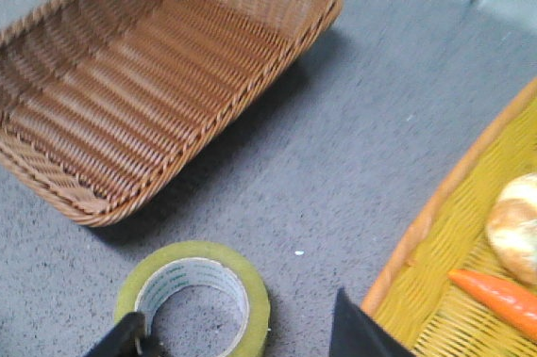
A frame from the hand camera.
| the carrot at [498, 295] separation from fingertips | 12 inches |
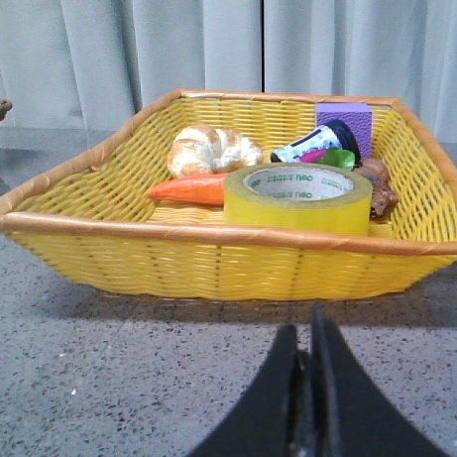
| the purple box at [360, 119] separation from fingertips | 17 inches |
